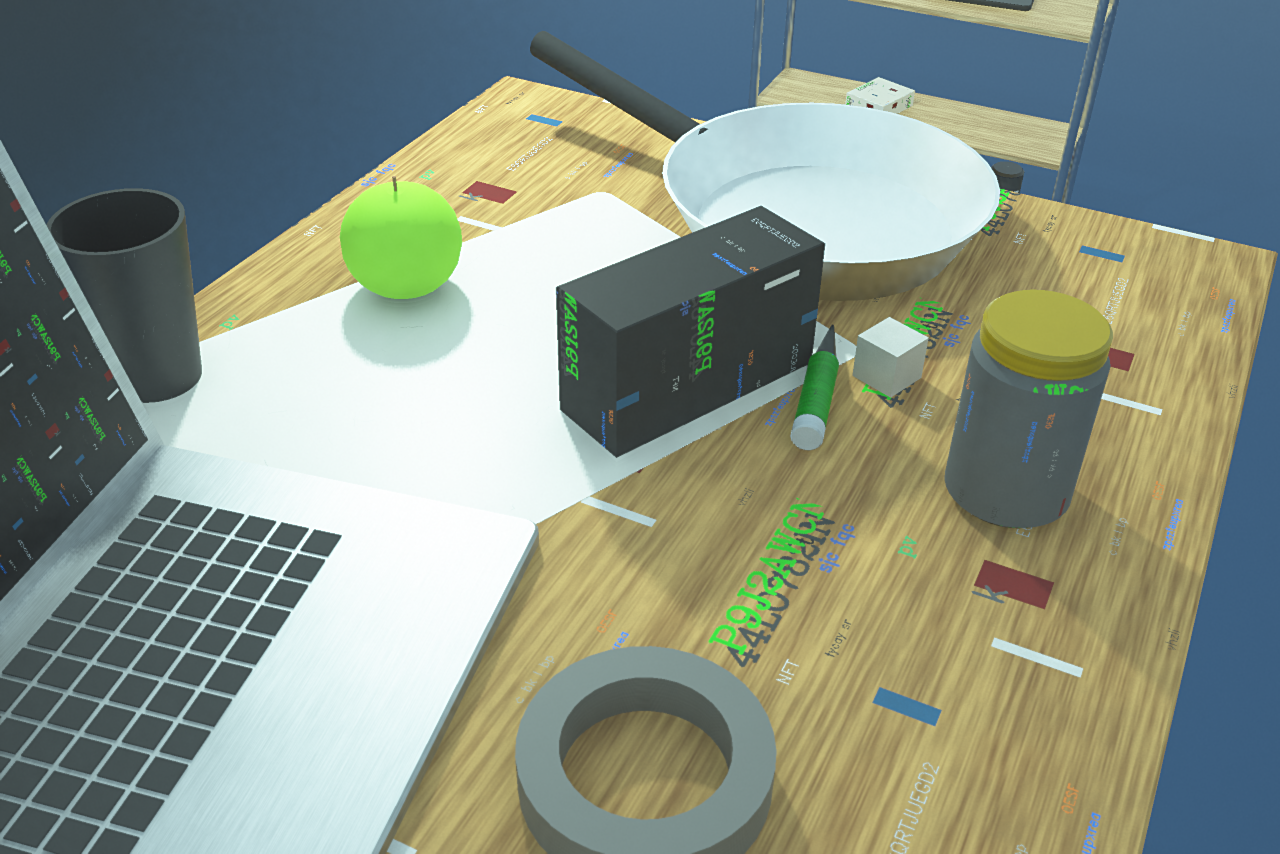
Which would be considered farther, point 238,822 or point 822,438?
point 822,438

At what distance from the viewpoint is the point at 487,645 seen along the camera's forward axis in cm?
64.0

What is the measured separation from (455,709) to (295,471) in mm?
205

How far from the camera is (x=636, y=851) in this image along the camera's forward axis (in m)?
0.528

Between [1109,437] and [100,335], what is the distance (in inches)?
22.75

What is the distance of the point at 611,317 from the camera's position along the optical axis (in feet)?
2.335

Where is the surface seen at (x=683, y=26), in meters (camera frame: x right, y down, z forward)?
(0.098, -0.898, 2.927)

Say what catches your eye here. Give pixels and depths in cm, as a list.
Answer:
- jar (1028, 407): 65.8 cm
- marker (816, 395): 77.6 cm

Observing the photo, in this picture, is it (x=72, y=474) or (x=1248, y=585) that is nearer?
(x=72, y=474)

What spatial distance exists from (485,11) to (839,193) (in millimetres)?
2185

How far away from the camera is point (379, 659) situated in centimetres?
62.1

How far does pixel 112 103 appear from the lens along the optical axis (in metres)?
2.582

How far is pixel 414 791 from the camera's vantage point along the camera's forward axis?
57.2 cm

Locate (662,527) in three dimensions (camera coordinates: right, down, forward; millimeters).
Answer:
(12, 55, 713)

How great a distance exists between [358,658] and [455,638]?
0.153 ft

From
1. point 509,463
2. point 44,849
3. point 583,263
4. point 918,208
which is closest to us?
point 44,849

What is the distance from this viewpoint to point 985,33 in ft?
9.570

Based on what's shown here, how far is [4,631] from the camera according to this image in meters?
0.632
